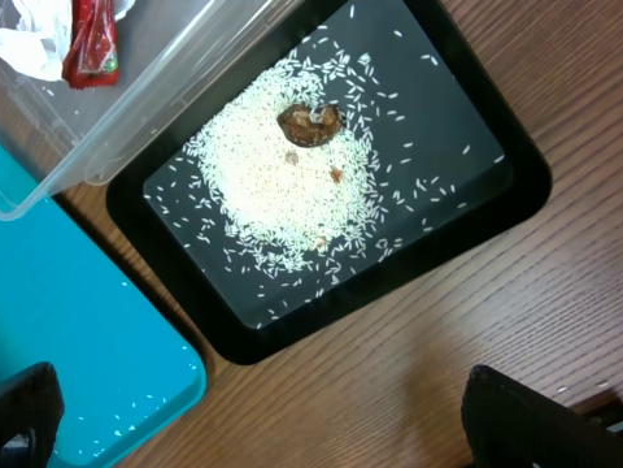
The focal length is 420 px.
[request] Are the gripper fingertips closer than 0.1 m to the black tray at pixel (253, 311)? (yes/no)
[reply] no
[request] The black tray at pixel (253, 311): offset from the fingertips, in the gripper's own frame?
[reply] left by 0.007 m; down by 0.149 m; forward by 0.241 m
